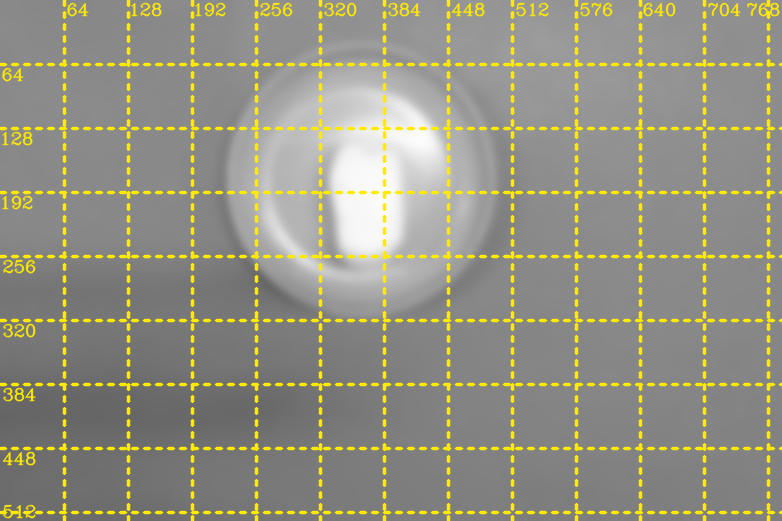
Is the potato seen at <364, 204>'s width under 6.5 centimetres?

yes

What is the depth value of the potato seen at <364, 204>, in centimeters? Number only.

53.7

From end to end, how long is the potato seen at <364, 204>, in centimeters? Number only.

9.2

